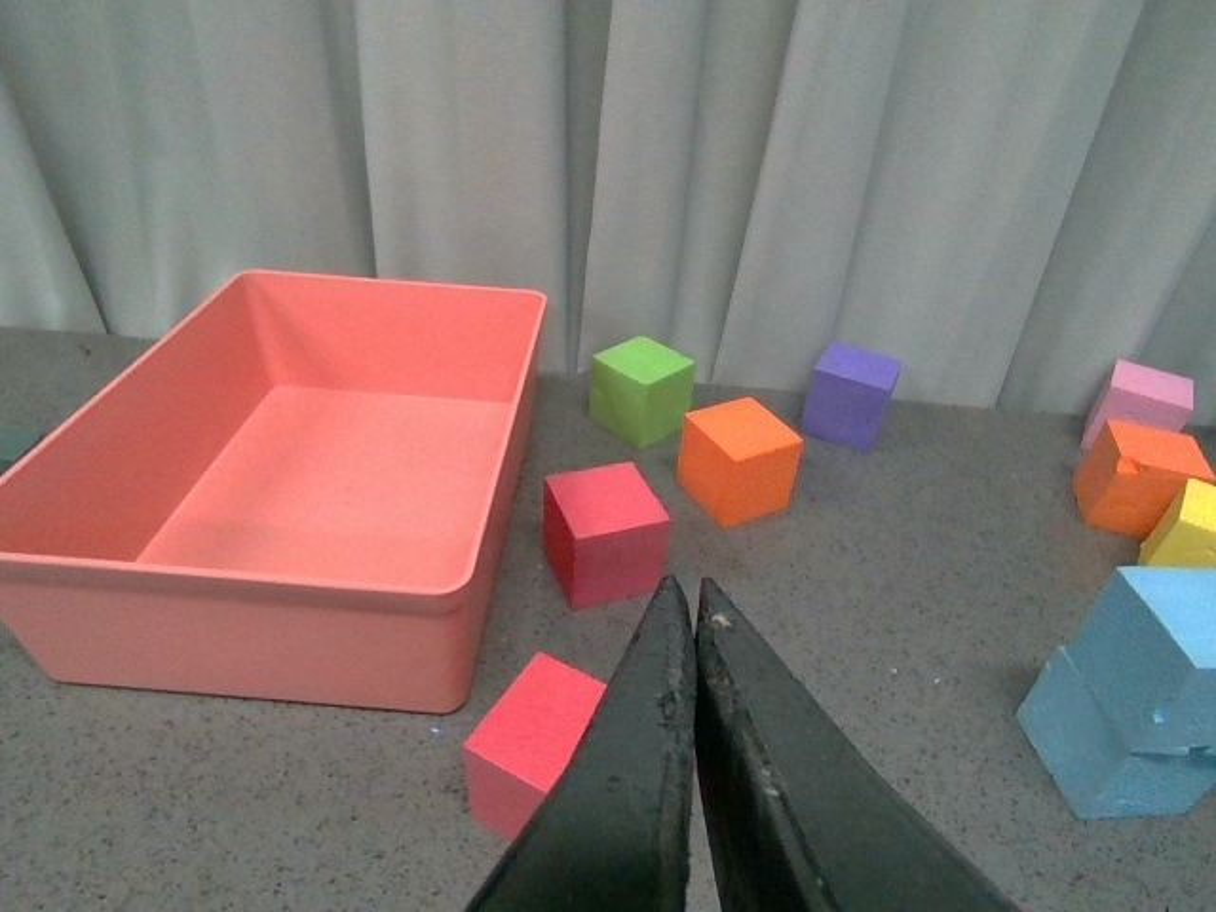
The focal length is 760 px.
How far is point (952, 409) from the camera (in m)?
0.71
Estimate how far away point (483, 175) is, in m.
0.62
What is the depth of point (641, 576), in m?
0.47
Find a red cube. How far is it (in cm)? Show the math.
Location: (536, 730)
Opposite edges: (474, 817), (573, 668)
Span in the image = sqrt((573 - 474)^2 + (817 - 668)^2) = 179 px
Actual span ≈ 8.0 cm
Distance = focal length * actual span / span in the image = 760 * 8.0 / 179 = 34.0 cm
